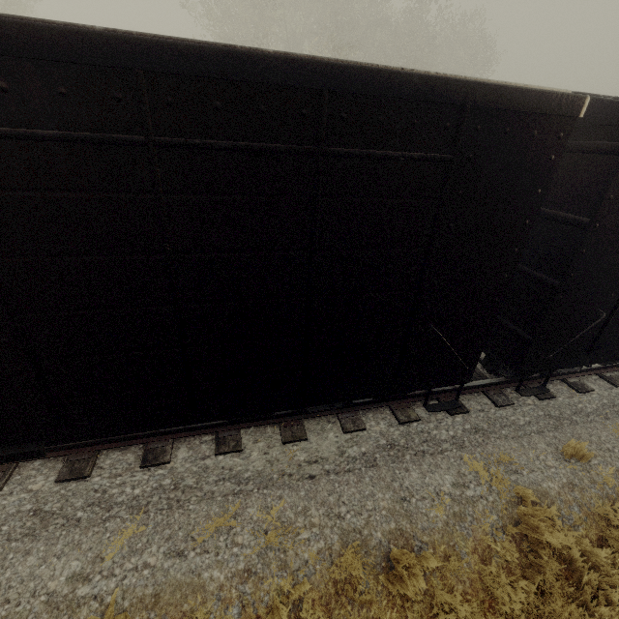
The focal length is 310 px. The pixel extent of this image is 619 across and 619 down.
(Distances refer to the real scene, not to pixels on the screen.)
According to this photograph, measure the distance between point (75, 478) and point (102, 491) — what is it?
45 cm

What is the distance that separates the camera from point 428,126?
278 cm

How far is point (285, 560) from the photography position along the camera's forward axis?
3.77 meters

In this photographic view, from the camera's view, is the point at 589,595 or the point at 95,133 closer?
the point at 95,133

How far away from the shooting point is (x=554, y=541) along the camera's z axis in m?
3.93

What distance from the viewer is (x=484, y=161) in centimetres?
307

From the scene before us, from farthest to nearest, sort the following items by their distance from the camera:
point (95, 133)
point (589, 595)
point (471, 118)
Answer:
point (589, 595)
point (471, 118)
point (95, 133)

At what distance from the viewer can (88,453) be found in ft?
14.9

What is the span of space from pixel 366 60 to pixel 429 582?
2586 cm

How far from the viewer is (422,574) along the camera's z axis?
12.0ft

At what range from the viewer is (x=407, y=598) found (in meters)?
3.57

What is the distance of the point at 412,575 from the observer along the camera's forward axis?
3719 millimetres

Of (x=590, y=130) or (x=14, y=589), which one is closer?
(x=14, y=589)

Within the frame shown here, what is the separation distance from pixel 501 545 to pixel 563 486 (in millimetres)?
1516

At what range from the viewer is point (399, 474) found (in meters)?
4.78

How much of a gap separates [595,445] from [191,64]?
25.9 ft

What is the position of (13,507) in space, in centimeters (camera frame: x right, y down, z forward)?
(-376, 251, 393)

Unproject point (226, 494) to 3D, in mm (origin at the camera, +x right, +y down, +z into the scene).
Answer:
(-1161, 2599, 4344)

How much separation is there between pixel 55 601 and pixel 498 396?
718 cm

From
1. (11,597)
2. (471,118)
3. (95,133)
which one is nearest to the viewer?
(95,133)

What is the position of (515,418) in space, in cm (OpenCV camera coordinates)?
(382, 202, 575)

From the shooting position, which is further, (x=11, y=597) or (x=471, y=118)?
(x=11, y=597)

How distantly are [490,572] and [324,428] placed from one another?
2825 mm
